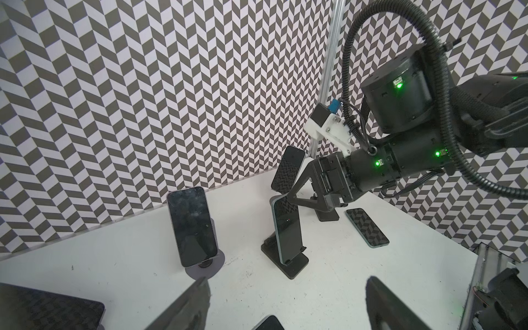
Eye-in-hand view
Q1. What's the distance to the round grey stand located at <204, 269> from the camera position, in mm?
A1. The camera is 428mm from the round grey stand located at <204, 269>.

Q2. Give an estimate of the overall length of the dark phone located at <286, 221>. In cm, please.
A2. 15.1cm, roughly.

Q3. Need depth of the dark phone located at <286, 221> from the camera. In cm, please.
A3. 41.4cm or so.

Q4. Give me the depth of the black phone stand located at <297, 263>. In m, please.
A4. 0.459m from the camera.

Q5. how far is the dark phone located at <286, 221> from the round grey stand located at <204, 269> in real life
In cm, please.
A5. About 22.1cm, straight-line.

